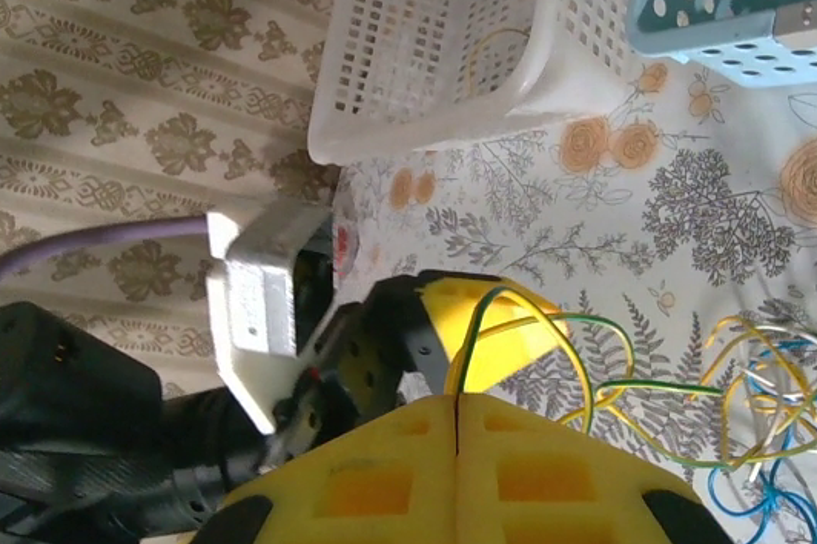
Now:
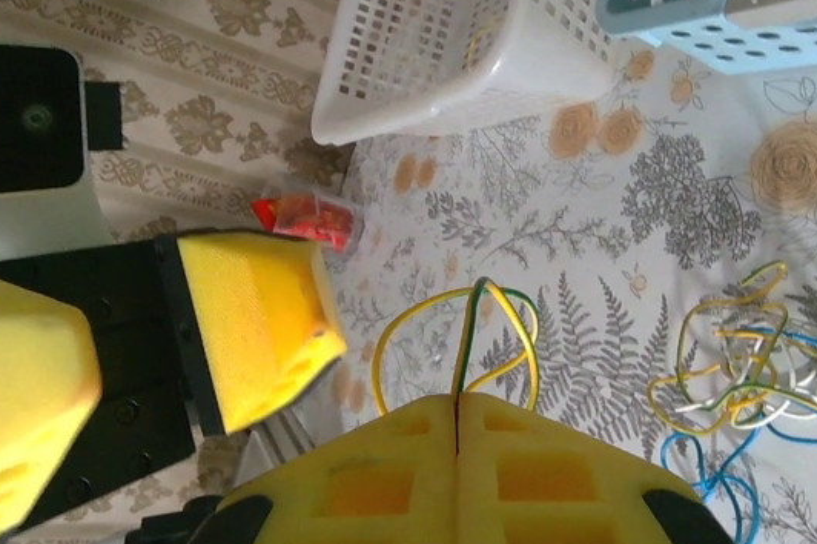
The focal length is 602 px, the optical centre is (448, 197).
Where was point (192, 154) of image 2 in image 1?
[175, 174]
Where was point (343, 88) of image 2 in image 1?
[338, 104]
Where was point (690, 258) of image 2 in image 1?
[721, 275]
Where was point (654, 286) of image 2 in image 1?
[684, 303]
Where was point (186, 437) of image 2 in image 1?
moved
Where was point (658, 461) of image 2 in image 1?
[702, 481]
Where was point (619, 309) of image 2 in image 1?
[647, 327]
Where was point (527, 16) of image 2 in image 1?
[554, 35]
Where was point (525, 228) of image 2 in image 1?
[539, 244]
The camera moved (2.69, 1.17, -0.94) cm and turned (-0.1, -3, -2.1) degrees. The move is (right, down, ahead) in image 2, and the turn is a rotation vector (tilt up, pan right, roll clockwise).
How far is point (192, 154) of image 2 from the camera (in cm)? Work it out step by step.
Match in image 1: (175, 174)
Lens distortion: small
Corrected for the turn = (175, 174) rotated by (0.1, 3, 2.1) degrees = (213, 164)
Disparity in x = 213 - 192 = 21 px
Pixels from centre = 213 - 448 = -235 px
Depth = (focal length * move right - pixels from centre * move ahead) / disparity = (602 * 2.69 - (-235) * (-0.94)) / 21 = (1619.38 - 220.9) / 21 = 1398.48 / 21 = 66.6 cm
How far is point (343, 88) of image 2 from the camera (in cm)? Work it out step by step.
Match in image 1: (338, 104)
Lens distortion: small
Corrected for the turn = (338, 104) rotated by (0.1, 3, 2.1) degrees = (374, 100)
Disparity in x = 374 - 343 = 31 px
Pixels from centre = 374 - 448 = -74 px
Depth = (focal length * move right - pixels from centre * move ahead) / disparity = (602 * 2.69 - (-74) * (-0.94)) / 31 = (1619.38 - 69.56) / 31 = 1549.82 / 31 = 50.0 cm
